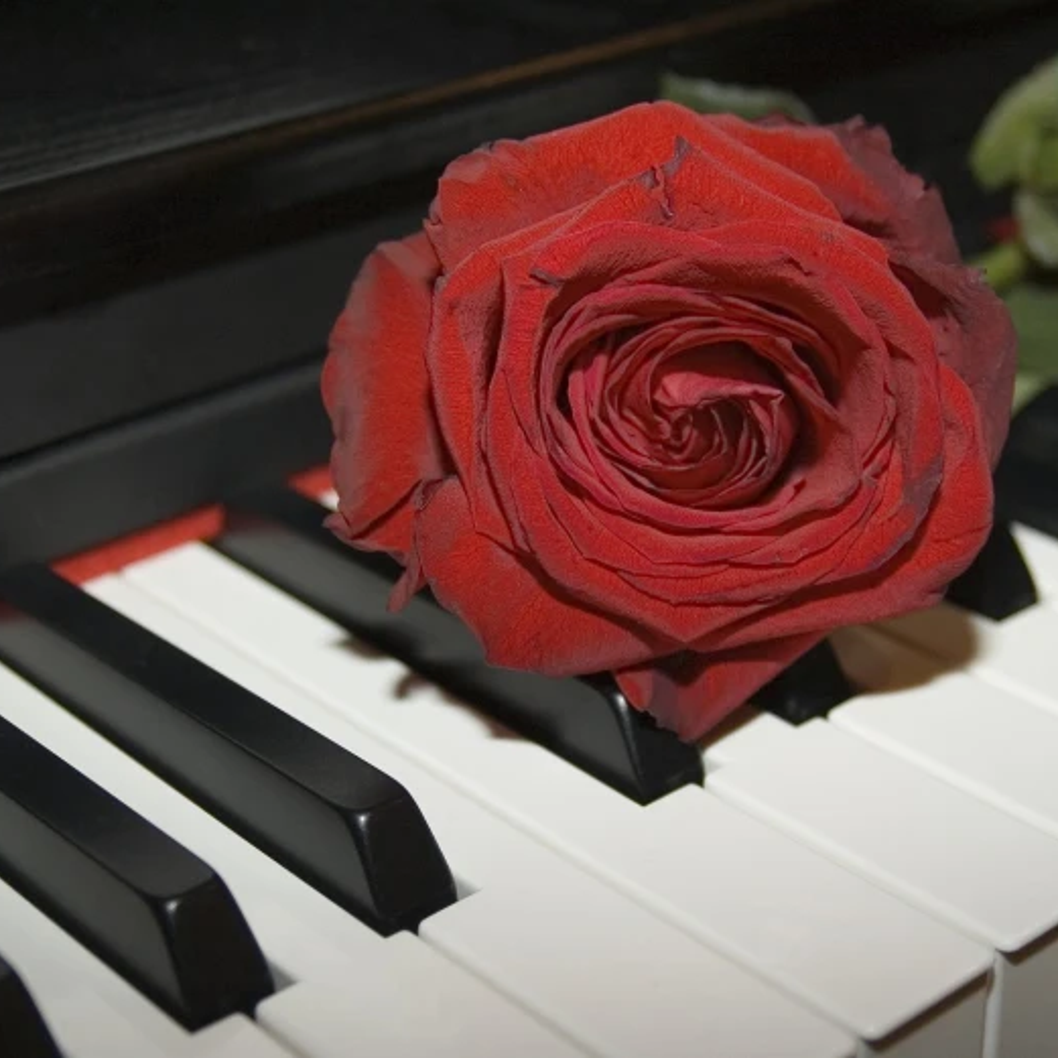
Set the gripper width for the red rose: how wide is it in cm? 8.6 centimetres
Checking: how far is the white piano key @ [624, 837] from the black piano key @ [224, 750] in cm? 5.3 centimetres
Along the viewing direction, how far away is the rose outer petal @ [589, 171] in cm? 42.0 centimetres
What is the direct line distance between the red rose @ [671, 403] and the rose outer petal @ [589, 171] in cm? 3.2 centimetres
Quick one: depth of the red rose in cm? 41.4 centimetres
